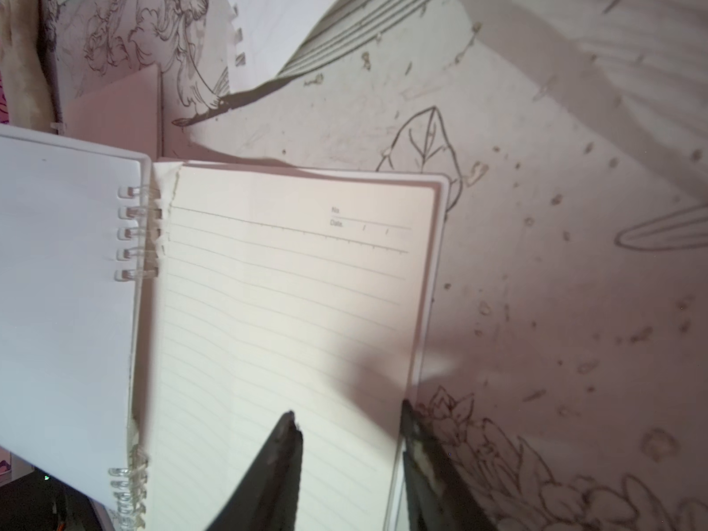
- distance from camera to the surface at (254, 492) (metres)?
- 0.068 metres, roughly.
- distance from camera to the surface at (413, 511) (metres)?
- 0.091 metres, roughly.
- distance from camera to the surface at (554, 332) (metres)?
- 0.077 metres, roughly.
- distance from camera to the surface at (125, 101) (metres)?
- 0.196 metres, roughly.
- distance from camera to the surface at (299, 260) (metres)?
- 0.113 metres, roughly.
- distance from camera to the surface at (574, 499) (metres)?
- 0.078 metres, roughly.
